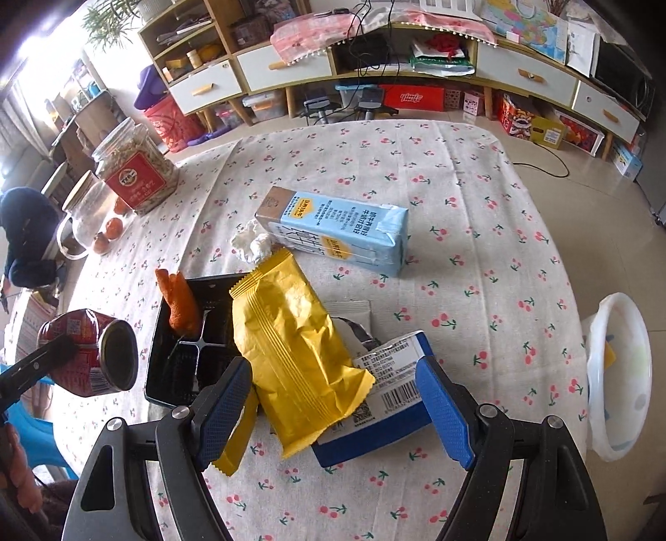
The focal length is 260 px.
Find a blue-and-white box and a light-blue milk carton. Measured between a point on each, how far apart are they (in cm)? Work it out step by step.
Blue-and-white box: at (391, 387), depth ≈ 13.7 cm
Light-blue milk carton: at (341, 232), depth ≈ 16.9 cm
Offset across the image ≈ 9.8 cm
Depth offset = 16.9 - 13.7 = 3.2 cm
Straight-line distance = √(offset across the image² + depth offset²) = √(9.8² + 3.2²) = 10.3 cm
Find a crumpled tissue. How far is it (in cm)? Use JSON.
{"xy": [252, 246], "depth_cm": 22.2}
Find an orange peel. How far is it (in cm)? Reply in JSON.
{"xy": [179, 303], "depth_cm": 18.6}
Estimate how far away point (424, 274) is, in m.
0.197
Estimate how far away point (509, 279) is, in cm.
18.1
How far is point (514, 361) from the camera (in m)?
0.153
